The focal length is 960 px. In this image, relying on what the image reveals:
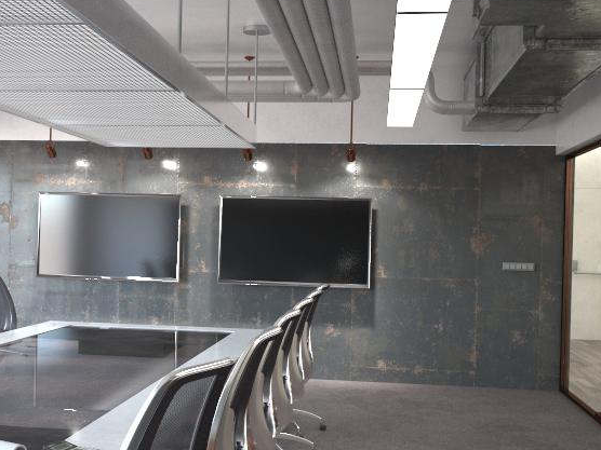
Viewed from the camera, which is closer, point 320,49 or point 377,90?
point 320,49

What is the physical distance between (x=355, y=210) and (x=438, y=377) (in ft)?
6.43

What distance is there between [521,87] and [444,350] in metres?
3.73

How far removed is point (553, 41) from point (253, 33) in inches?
139

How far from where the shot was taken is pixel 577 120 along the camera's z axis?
9.12 meters

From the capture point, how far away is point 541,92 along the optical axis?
753cm

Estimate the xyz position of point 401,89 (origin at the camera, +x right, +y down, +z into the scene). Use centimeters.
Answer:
(62, -84, 601)

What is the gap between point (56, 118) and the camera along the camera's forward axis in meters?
6.64

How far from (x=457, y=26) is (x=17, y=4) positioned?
18.3 ft

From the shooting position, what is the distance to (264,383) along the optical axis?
15.8 feet

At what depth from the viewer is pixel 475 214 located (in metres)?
10.2

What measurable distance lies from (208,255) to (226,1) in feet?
11.8

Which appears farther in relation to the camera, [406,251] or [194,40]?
[406,251]

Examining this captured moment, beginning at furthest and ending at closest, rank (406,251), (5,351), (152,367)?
1. (406,251)
2. (5,351)
3. (152,367)

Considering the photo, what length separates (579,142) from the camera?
8.99 m

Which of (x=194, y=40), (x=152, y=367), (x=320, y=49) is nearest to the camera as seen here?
(x=152, y=367)

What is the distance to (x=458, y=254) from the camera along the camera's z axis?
33.5 ft

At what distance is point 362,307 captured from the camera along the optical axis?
10294 mm

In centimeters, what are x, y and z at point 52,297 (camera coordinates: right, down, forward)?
(-278, 81, 1056)

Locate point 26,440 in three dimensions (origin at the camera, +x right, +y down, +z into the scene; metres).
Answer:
(-0.99, 0.79, 3.40)

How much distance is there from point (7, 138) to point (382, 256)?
4.39 m

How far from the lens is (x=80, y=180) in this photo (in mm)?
10559

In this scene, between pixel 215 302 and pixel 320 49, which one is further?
pixel 215 302
